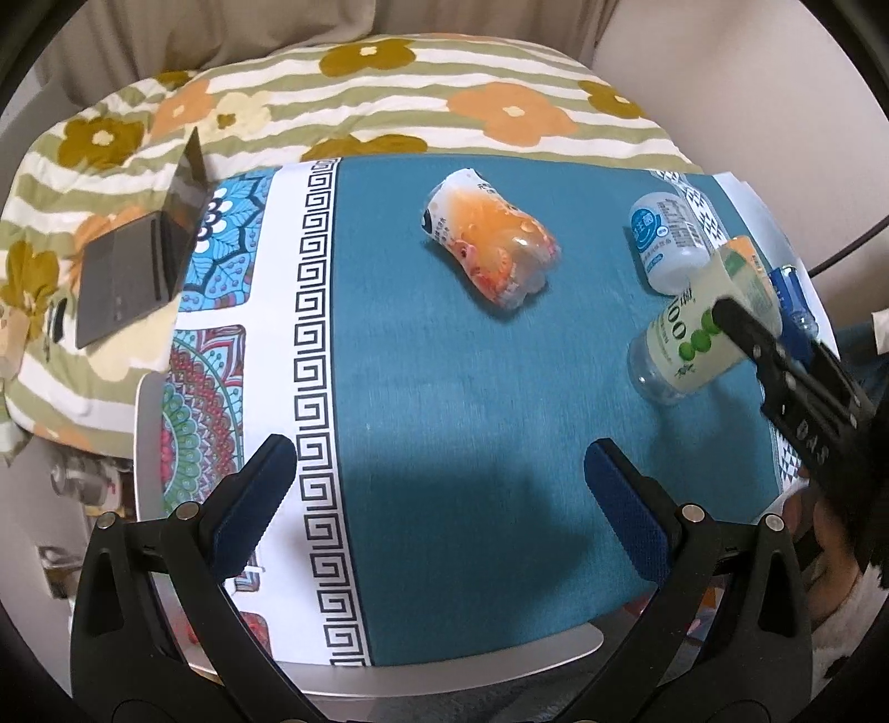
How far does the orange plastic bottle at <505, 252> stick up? It stands 5.8 centimetres high.
